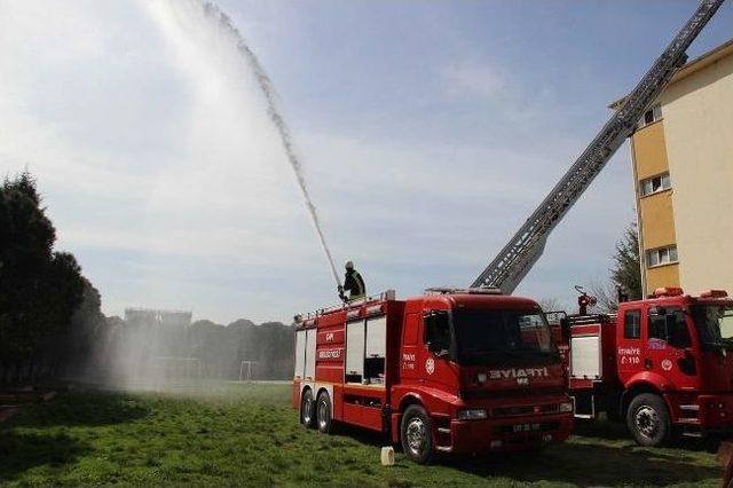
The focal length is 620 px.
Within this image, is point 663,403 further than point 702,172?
No

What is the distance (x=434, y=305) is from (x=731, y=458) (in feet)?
23.1

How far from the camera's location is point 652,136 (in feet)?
81.8

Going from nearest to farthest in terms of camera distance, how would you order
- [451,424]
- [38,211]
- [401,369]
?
[451,424], [401,369], [38,211]

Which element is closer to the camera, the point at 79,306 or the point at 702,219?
the point at 702,219

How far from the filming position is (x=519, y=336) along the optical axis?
10.4 meters

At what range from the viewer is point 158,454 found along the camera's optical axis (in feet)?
34.7

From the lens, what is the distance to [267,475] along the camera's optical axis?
900cm

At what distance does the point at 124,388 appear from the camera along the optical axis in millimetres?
35312

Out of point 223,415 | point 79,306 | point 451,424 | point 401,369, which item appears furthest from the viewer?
point 79,306

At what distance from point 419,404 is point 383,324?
198cm

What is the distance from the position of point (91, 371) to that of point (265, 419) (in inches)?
1989

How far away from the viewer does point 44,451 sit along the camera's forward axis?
35.2ft

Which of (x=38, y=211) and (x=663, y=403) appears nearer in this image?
(x=663, y=403)

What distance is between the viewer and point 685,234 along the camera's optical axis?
2288 centimetres

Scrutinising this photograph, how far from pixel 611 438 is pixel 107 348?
5954cm

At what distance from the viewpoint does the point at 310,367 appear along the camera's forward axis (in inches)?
631

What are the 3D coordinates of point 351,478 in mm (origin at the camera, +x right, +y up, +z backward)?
(-224, -3399, -9000)

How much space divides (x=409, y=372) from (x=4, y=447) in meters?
7.34

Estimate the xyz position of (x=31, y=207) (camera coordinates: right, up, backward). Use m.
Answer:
(-14.41, 1.55, -26.67)

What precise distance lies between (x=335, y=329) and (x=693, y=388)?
296 inches

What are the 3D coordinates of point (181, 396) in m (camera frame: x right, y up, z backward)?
(-7.74, -6.40, -25.95)

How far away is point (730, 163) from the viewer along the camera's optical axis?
69.2ft
